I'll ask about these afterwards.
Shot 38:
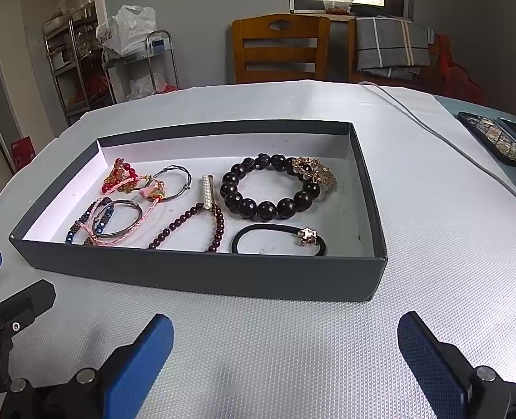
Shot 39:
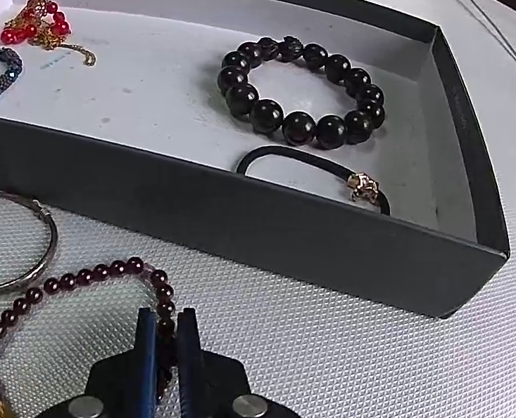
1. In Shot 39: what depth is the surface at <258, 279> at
14.5 cm
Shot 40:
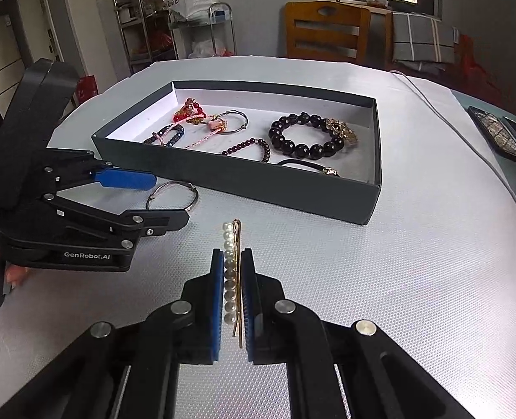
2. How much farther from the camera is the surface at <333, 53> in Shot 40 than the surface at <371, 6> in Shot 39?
79.0 cm
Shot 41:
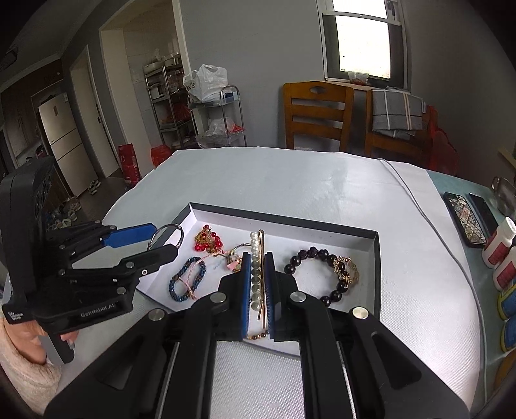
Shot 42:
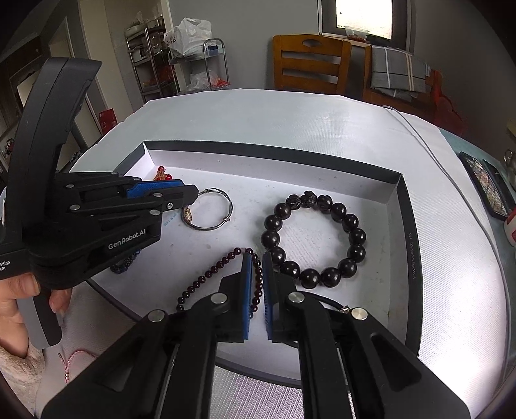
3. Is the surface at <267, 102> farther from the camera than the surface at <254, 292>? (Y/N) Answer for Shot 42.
Y
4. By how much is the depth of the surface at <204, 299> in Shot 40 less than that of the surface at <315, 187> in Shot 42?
10.6 cm
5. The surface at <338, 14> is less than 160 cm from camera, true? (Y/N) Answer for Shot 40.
Y
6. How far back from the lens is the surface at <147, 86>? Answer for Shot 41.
183.1 cm
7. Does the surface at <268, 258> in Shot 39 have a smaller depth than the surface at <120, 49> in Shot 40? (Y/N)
Y
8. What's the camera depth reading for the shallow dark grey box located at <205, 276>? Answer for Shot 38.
15.3 cm
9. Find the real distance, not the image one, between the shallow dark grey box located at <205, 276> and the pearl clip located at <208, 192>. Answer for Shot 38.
9.7 cm
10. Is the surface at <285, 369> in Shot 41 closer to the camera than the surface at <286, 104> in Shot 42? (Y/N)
Y
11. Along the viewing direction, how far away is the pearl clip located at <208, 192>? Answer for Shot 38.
23.4 cm
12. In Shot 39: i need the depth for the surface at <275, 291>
14.3 cm
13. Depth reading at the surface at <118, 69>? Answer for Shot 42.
140.6 cm
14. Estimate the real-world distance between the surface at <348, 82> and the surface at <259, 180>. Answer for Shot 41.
99.0 cm
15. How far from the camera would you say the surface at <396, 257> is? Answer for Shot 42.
12.9 cm
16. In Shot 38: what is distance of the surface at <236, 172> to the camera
24.7 cm
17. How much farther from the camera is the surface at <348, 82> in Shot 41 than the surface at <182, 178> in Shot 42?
66.9 cm
